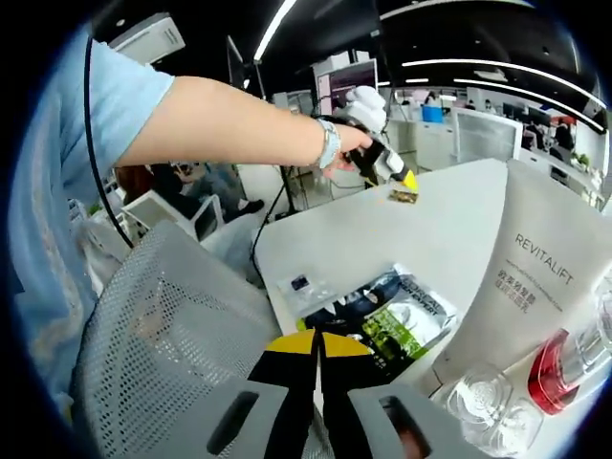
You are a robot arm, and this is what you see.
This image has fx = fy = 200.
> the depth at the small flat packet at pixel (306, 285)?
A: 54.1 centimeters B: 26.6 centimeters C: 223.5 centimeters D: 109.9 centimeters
B: 26.6 centimeters
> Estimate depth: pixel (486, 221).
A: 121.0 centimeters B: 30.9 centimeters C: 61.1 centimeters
B: 30.9 centimeters
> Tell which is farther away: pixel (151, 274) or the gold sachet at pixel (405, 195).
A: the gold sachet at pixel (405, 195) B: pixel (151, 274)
A: the gold sachet at pixel (405, 195)
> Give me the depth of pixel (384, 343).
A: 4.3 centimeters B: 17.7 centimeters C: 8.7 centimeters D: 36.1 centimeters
B: 17.7 centimeters
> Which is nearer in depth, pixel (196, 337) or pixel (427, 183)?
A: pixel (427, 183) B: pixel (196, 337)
B: pixel (196, 337)
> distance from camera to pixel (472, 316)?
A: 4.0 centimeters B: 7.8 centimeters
B: 7.8 centimeters
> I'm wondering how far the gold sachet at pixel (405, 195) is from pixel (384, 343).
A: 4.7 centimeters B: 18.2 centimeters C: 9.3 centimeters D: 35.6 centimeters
D: 35.6 centimeters
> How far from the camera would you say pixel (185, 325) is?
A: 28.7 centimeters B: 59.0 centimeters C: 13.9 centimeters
C: 13.9 centimeters
